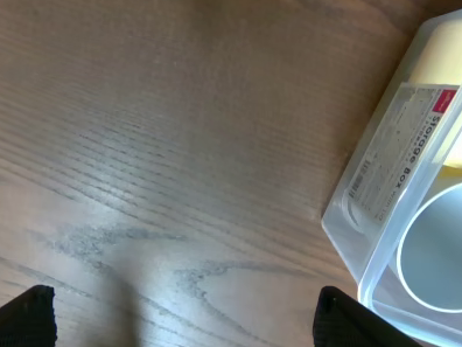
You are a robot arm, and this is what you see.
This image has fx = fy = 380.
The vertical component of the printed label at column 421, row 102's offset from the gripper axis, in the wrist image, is 1.5 cm up.
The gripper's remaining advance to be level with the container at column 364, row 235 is 10.8 cm.
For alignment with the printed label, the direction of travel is right.
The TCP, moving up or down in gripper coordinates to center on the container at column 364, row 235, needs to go 5.6 cm down.
